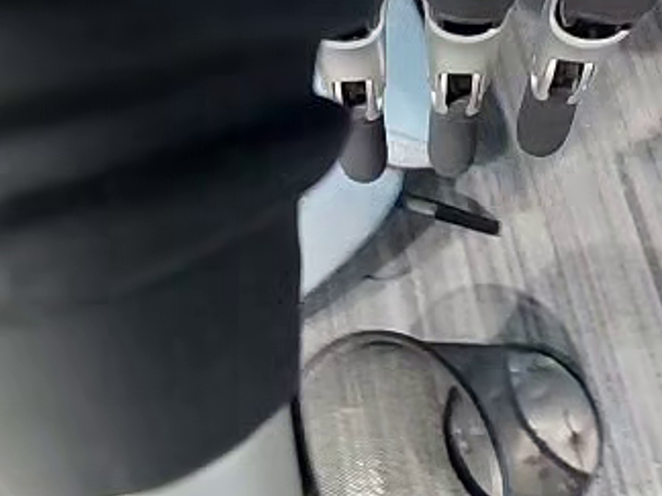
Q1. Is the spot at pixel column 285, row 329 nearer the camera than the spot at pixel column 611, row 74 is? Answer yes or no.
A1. Yes

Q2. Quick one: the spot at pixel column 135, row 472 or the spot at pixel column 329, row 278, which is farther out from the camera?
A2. spot at pixel column 329, row 278

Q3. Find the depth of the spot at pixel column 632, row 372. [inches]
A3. 22.8

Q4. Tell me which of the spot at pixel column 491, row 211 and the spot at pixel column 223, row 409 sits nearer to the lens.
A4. spot at pixel column 223, row 409

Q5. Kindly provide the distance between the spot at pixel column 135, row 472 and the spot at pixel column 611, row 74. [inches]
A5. 26.0

